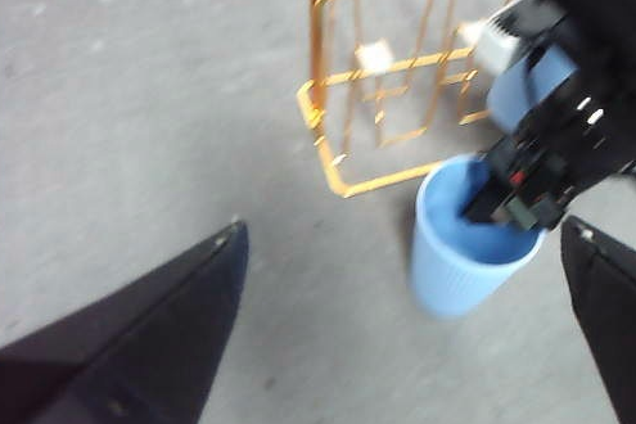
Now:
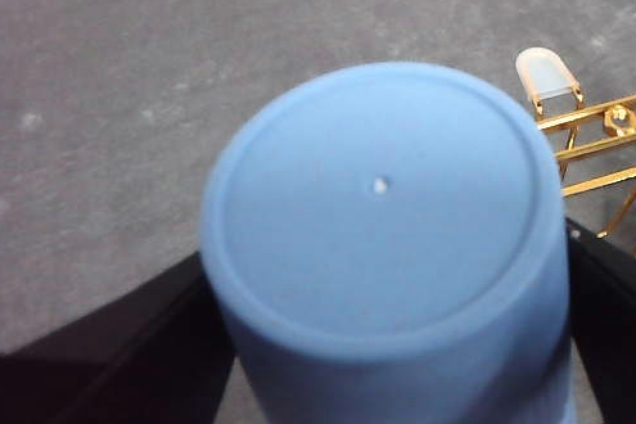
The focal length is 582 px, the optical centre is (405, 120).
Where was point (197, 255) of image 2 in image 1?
on the gripper
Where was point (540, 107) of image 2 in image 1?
out of view
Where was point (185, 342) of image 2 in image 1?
on the gripper
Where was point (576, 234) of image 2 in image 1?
on the gripper
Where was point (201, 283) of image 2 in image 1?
on the gripper
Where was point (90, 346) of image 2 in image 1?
on the gripper
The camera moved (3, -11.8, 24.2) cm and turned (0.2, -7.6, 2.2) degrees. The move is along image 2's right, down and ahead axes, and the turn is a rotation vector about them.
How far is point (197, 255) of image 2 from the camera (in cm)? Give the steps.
Match in image 1: it moves with the camera, so can't triangulate
Depth ≈ 11.0 cm
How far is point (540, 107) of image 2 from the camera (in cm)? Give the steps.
Match in image 1: out of view, so can't triangulate
Depth ≈ 22.9 cm
